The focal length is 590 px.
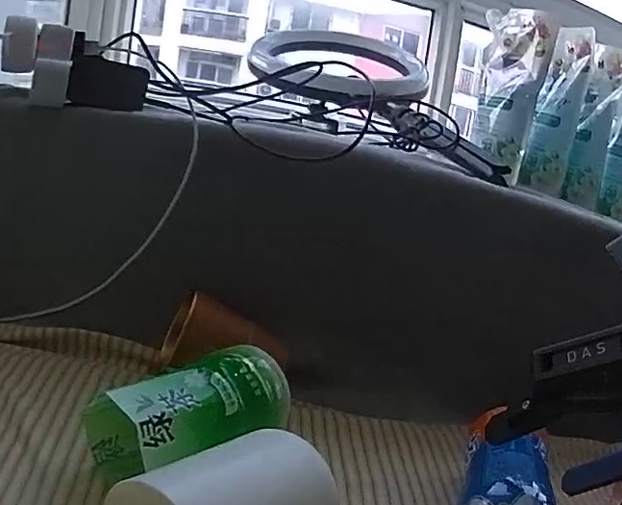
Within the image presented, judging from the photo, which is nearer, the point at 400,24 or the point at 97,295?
the point at 97,295

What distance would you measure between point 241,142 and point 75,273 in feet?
0.566

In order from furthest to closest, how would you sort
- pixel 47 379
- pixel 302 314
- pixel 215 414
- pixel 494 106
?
pixel 494 106 > pixel 302 314 > pixel 47 379 > pixel 215 414

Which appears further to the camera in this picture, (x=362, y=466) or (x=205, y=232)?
(x=205, y=232)

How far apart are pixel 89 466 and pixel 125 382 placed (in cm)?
10.0

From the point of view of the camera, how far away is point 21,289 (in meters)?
0.455

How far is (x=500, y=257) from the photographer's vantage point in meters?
0.504

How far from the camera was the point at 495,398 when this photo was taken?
53.2 cm

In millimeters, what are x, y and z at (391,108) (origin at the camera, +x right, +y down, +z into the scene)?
(101, -170, 683)

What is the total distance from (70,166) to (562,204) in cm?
43.6

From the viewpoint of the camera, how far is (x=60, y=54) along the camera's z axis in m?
0.448

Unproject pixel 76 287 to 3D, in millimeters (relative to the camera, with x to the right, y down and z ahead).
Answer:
(-192, 26, 459)

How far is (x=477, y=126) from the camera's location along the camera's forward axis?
27.80 inches

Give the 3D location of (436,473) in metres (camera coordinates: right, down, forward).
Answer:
(0.097, 0.152, 0.402)

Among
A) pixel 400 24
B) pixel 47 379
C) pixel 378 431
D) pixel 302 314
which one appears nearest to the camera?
pixel 47 379

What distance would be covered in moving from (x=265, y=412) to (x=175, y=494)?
13.2 cm

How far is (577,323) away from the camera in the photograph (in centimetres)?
53.0

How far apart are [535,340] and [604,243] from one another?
115 millimetres

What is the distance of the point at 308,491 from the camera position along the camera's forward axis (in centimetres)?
25.5

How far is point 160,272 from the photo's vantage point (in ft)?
1.513

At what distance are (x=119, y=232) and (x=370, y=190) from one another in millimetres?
203

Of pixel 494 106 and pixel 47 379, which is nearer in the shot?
pixel 47 379

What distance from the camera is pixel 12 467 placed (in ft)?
0.944
